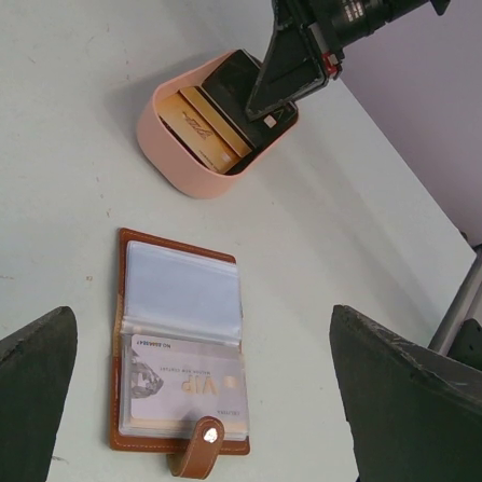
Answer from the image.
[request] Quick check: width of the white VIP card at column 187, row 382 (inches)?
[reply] 2.3in
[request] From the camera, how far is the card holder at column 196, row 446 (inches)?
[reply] 11.2in
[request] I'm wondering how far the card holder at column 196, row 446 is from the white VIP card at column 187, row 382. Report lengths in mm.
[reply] 43mm
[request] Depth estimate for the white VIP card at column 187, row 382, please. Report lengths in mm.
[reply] 312mm
